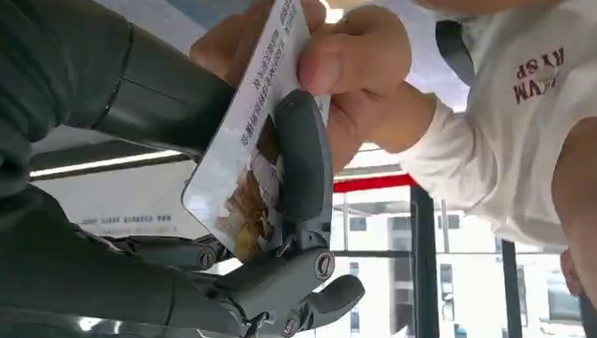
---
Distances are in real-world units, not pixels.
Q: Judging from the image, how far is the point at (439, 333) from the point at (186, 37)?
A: about 2.55 m
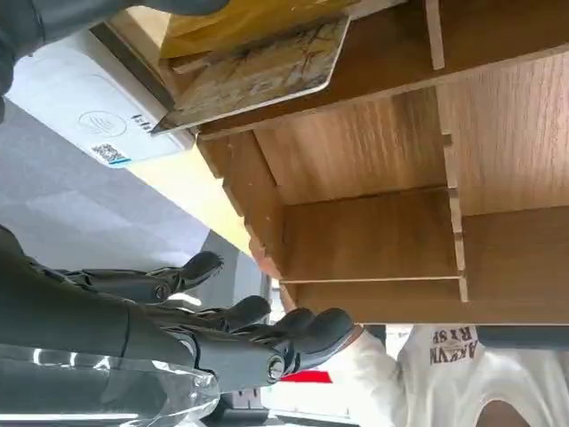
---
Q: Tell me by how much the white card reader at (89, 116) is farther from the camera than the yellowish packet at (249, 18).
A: about 0.10 m
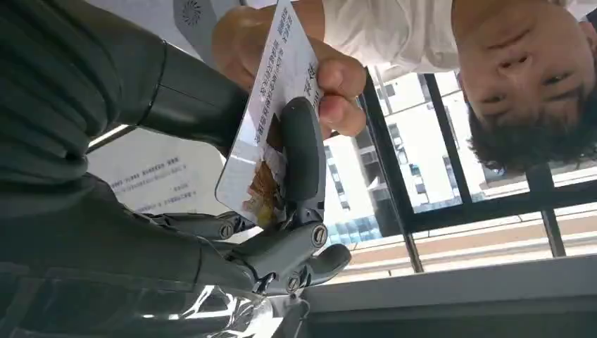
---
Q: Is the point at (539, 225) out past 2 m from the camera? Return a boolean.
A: true
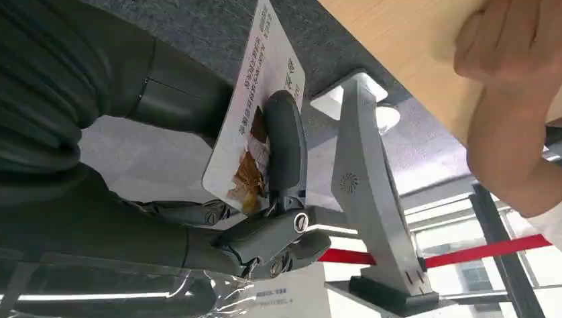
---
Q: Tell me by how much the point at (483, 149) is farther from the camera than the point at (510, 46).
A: about 0.18 m
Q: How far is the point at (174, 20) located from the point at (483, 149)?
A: about 0.98 m
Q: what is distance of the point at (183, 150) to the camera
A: about 1.82 m
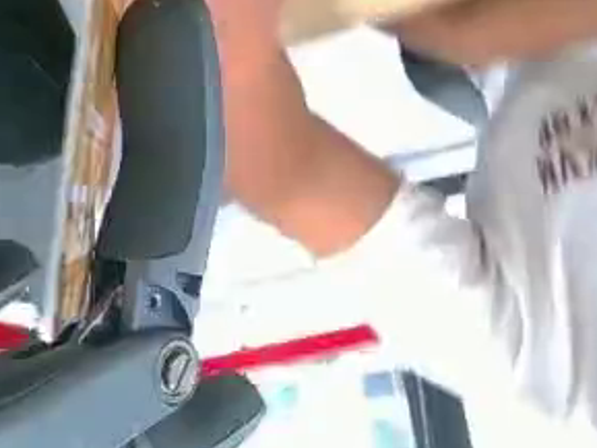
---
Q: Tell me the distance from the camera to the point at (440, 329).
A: about 0.76 m
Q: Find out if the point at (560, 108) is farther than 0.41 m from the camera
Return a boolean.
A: true
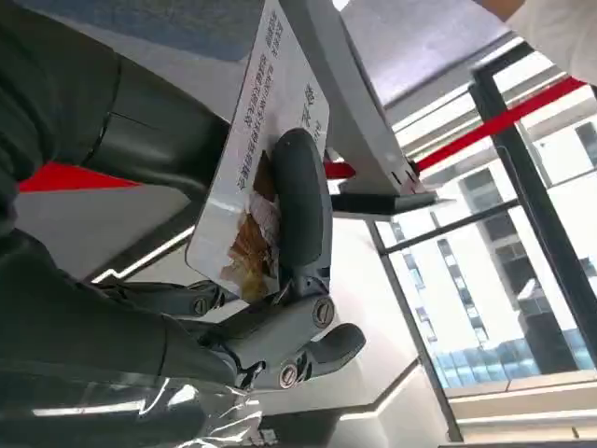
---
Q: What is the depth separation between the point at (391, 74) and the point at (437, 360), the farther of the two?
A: about 0.55 m
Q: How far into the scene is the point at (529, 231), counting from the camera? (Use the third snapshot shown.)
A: about 2.70 m
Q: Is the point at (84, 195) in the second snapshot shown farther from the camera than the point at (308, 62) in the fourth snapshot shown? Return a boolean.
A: true
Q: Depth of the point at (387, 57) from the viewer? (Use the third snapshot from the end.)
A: about 0.30 m
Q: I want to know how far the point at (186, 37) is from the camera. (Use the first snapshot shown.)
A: about 2.02 m
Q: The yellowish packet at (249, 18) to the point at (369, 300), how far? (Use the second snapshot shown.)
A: about 0.17 m
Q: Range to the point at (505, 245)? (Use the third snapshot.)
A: about 2.79 m
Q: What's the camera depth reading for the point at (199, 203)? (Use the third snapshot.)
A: about 2.98 m
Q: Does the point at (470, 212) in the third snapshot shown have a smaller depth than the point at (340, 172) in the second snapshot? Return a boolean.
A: false
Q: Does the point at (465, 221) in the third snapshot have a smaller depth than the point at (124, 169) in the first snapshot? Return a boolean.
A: true
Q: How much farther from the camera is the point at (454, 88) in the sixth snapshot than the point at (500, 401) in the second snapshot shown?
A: 2.60 m
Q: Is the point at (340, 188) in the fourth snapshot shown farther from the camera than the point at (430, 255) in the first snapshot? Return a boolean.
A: false
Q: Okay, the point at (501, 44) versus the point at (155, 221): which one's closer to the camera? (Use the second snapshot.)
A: the point at (501, 44)
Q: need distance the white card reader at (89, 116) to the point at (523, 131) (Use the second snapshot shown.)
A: about 0.25 m
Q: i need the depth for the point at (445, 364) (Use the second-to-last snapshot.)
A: about 0.78 m
